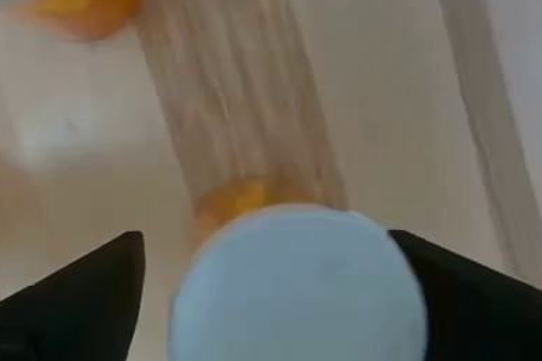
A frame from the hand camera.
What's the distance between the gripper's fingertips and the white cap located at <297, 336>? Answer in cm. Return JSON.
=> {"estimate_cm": 3.5}
